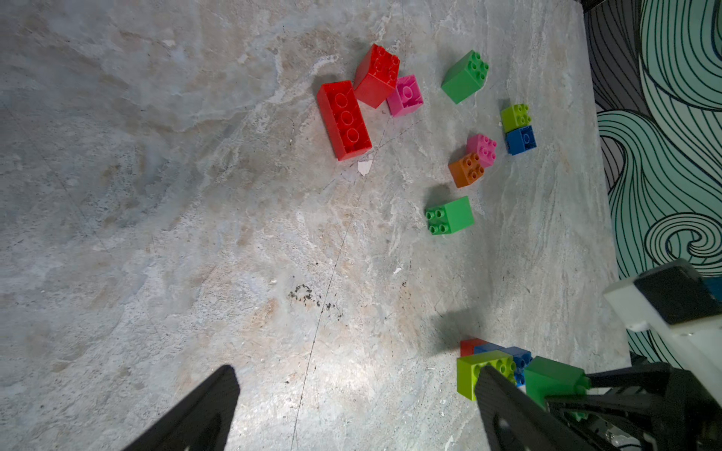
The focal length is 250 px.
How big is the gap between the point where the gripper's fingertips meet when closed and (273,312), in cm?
14.7

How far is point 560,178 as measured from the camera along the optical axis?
1.483ft

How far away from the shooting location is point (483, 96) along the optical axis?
0.38 meters

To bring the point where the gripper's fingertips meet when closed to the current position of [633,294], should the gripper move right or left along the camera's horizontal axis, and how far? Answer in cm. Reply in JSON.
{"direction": "right", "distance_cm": 19.9}

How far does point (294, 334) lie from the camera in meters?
0.23

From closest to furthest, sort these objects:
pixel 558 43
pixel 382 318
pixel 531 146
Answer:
pixel 382 318, pixel 531 146, pixel 558 43

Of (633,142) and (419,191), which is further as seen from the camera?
(633,142)

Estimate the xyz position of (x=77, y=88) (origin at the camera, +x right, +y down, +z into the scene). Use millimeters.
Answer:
(-194, -93, 176)

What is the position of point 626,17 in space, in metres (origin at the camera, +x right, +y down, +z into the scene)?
(0.550, -0.407, 0.515)

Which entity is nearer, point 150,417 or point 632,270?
point 150,417

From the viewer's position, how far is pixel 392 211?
287 mm

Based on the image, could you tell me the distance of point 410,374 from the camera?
27.9cm

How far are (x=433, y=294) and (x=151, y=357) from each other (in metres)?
0.27

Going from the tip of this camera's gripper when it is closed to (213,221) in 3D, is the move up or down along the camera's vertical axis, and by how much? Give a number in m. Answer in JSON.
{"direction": "up", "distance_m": 0.057}

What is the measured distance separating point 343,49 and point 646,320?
0.34m

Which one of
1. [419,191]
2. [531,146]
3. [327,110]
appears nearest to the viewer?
[327,110]

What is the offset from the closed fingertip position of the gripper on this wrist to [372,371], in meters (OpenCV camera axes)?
(0.017, 0.085, 0.164)

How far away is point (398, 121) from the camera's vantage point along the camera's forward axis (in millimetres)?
303

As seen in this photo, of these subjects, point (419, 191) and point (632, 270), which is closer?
point (419, 191)

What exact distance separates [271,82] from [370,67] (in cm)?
9.6

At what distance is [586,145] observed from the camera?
501 mm

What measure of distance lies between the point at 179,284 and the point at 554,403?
32.5 centimetres

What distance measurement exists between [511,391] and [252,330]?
194 mm

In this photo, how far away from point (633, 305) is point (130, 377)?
36.1 cm

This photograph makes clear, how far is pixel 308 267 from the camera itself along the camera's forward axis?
0.782ft

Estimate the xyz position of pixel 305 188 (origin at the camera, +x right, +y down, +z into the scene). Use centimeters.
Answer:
(-4.8, -3.7, 24.3)

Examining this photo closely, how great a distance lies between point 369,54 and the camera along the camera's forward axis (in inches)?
9.94
